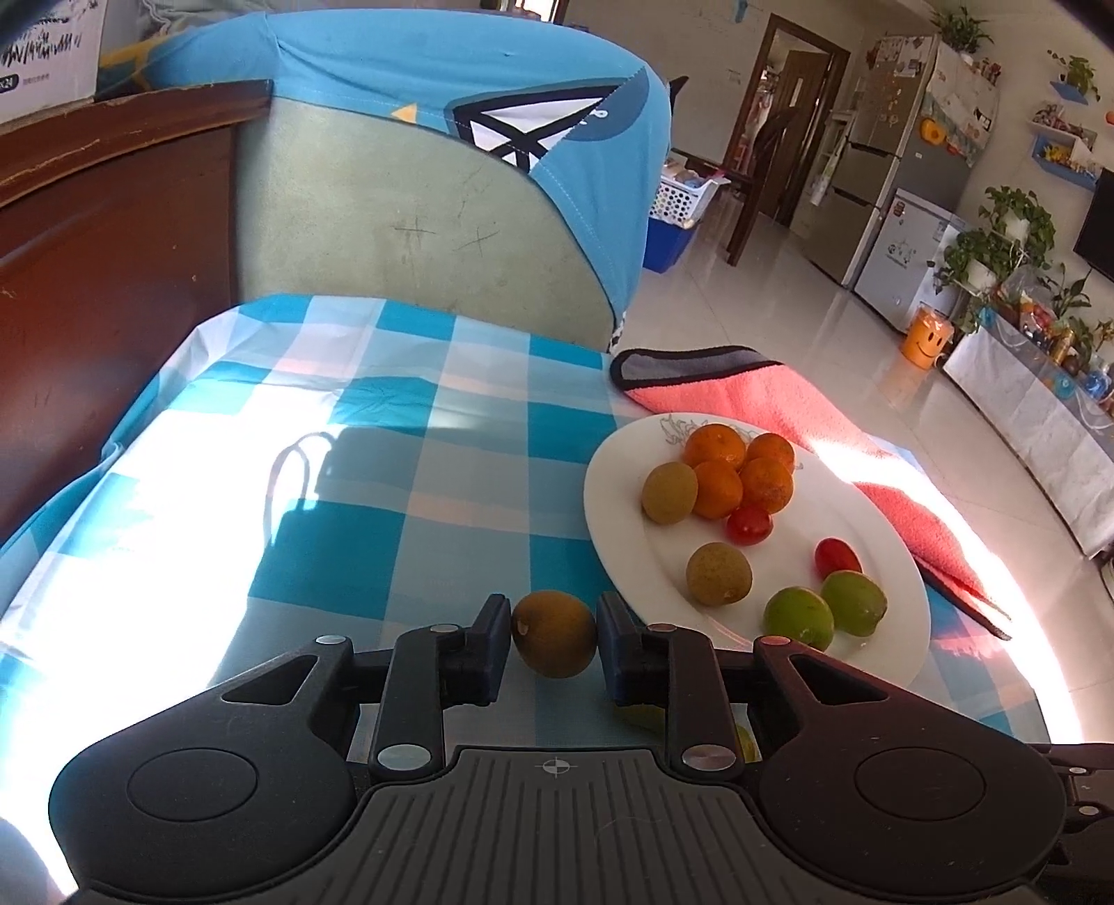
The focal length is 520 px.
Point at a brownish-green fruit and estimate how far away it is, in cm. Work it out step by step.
Pixel: (551, 624)
Edge pixels: (553, 590), (553, 677)
Size in pixels = 677 - 590 = 87 px
Real size ≈ 2.4 cm
Depth = focal length · real size / size in pixels = 520 · 2.4 / 87 = 14.3 cm
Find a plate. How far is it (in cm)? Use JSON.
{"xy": [644, 557], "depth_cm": 22.0}
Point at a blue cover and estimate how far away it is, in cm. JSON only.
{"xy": [500, 83], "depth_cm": 26.3}
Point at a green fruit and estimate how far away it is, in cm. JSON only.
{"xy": [798, 614], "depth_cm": 18.8}
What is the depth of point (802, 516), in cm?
28.1
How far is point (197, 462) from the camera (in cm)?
21.5
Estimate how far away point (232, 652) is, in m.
0.15
